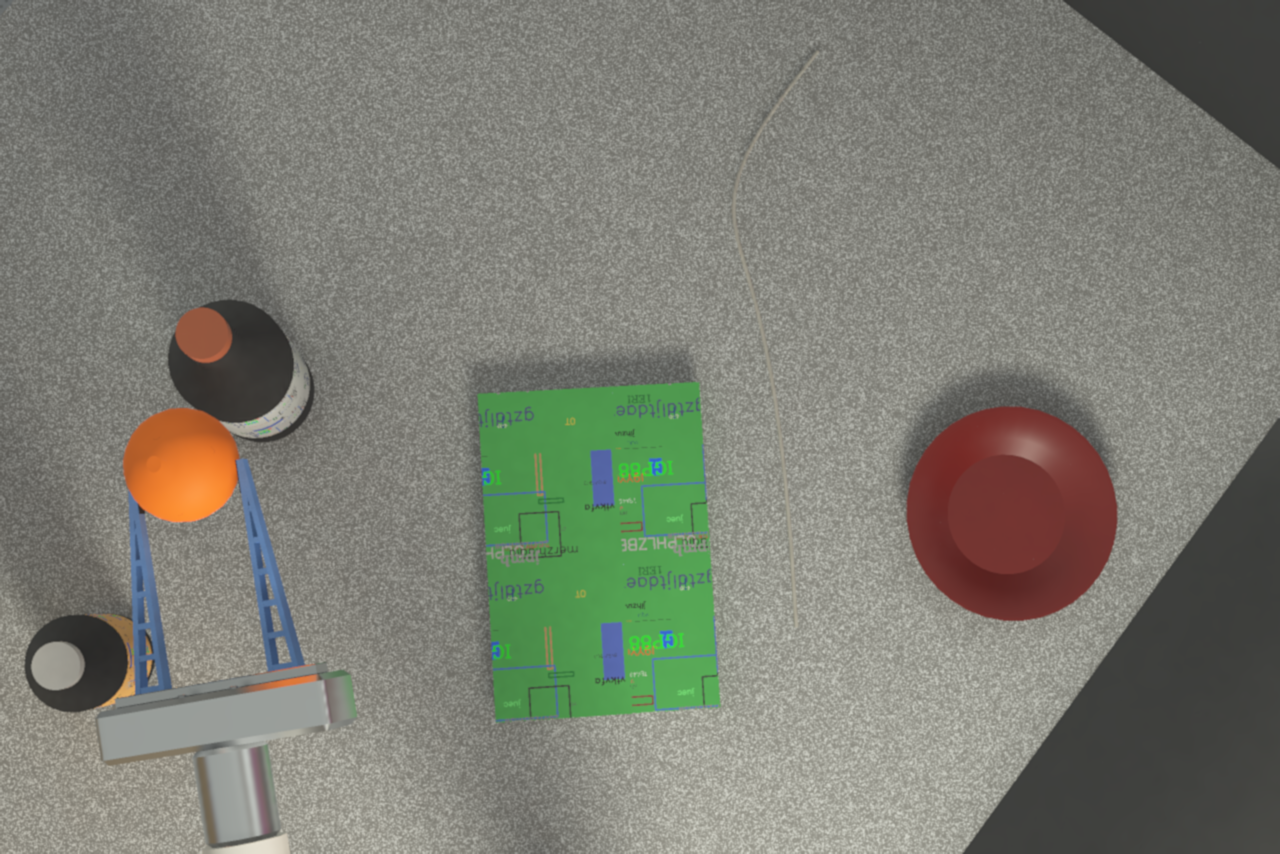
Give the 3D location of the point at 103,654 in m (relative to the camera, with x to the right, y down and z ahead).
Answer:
(-0.348, 0.148, 1.264)

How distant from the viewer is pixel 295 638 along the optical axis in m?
1.123

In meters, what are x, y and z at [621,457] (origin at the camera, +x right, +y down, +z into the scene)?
(-0.014, 0.022, 1.423)

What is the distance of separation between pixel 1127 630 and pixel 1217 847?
57.6 cm

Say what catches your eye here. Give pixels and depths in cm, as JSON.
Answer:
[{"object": "bottle", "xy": [241, 370], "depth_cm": 119.7}]

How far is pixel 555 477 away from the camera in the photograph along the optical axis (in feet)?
4.653

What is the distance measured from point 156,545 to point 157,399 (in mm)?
106

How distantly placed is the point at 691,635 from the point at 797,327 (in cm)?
24.4

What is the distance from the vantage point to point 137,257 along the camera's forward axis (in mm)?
1428

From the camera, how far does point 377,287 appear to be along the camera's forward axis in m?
1.439

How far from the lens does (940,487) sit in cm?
144.8

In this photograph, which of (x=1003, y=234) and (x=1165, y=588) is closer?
(x=1003, y=234)

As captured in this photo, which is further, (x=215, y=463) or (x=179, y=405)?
(x=179, y=405)

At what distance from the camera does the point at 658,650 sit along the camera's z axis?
1.412 m

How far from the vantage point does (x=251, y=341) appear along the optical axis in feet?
3.944

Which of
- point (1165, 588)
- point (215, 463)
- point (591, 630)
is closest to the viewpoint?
point (215, 463)

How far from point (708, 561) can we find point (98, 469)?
0.448 meters

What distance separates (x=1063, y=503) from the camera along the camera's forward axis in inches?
57.46
